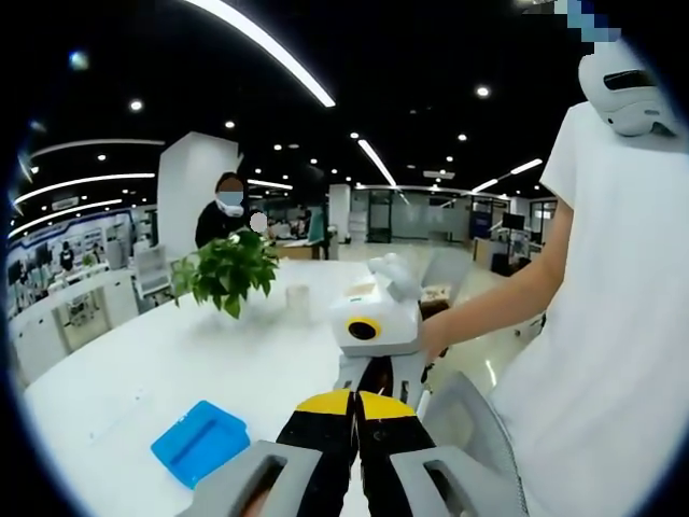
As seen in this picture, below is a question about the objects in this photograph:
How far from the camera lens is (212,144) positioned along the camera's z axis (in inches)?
96.55

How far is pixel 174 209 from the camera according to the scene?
2.287 m

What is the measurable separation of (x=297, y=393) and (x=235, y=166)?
3.874 m

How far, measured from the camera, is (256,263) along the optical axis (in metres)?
0.653

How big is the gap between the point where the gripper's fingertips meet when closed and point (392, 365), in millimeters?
80

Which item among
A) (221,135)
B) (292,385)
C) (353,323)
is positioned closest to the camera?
(353,323)

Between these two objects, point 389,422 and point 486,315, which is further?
point 486,315

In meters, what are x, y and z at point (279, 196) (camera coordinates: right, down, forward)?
(-1.869, -2.017, 4.942)

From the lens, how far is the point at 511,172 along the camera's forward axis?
3723mm

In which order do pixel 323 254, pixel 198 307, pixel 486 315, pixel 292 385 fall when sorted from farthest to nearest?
pixel 323 254
pixel 198 307
pixel 292 385
pixel 486 315

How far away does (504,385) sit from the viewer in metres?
0.226

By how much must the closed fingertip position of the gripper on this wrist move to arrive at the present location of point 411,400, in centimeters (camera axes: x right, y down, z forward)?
(4.0, 3.7, 4.6)

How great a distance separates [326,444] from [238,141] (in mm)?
4240

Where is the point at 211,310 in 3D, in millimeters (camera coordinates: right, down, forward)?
(-623, 127, 821)

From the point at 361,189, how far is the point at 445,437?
5551 millimetres

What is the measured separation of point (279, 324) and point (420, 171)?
527.8 centimetres

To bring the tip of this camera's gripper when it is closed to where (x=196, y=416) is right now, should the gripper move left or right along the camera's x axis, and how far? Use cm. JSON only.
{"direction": "left", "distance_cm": 30.6}

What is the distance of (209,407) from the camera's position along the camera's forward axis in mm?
317

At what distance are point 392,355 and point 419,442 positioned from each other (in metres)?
0.136

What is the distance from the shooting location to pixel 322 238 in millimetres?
1880

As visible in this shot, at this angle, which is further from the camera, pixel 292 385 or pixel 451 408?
pixel 292 385

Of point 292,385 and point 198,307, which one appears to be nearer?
point 292,385

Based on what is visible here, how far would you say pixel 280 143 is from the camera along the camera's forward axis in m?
3.353

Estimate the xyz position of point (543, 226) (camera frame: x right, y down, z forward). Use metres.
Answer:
(4.552, -1.332, 4.087)

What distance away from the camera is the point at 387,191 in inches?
202.80

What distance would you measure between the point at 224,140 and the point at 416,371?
4.019m

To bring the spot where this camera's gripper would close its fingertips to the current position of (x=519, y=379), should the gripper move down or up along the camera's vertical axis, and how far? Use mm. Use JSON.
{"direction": "down", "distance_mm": 60}
